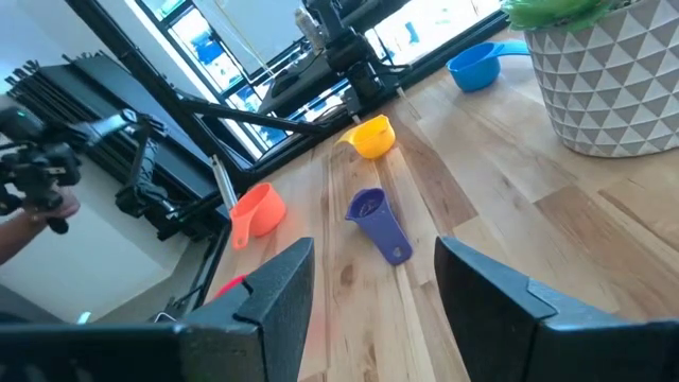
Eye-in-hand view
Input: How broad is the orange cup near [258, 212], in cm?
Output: 9.4 centimeters wide.
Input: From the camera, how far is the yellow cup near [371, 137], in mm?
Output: 537 millimeters from the camera.
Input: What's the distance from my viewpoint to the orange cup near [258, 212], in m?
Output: The orange cup near [258, 212] sits about 0.561 meters away.
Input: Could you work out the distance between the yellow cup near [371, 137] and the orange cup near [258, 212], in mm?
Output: Just about 220 millimeters.
